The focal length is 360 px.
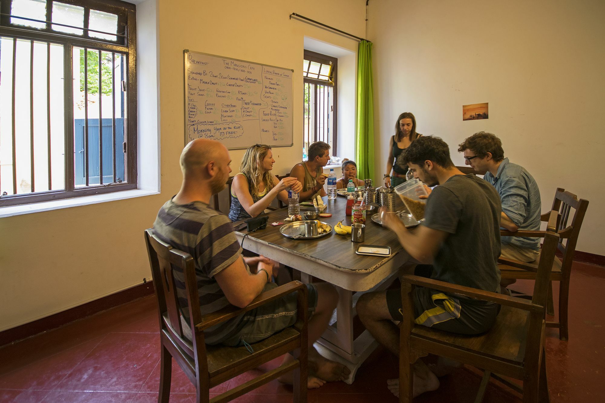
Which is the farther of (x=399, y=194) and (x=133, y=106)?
(x=133, y=106)

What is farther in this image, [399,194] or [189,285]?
[399,194]

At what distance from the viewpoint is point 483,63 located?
4.07m

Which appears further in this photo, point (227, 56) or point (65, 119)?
point (227, 56)

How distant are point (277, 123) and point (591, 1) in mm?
3251

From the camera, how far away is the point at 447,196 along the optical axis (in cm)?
145

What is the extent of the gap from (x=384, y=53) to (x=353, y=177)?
237 centimetres

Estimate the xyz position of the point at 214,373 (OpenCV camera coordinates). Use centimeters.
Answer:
(-31, 60, 124)

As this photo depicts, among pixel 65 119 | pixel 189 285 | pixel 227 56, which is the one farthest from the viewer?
pixel 227 56

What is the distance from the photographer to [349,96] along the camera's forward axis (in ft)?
17.0

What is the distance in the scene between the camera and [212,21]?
3164mm

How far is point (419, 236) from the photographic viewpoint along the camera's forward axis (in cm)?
151

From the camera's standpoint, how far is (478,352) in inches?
53.7

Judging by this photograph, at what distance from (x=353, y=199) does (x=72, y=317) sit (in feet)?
6.92

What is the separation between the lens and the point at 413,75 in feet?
15.3

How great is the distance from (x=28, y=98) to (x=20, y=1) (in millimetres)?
610

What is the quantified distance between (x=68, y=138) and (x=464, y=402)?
3.00 meters

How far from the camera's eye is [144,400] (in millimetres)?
1744

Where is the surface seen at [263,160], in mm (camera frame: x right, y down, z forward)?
(-292, -305, 2641)

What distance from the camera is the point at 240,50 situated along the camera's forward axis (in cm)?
344

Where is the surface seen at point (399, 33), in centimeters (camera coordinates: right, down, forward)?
(129, -225, 476)

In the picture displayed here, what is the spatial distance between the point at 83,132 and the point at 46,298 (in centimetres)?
121

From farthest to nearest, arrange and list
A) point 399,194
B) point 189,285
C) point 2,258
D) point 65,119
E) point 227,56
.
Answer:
point 227,56, point 65,119, point 2,258, point 399,194, point 189,285
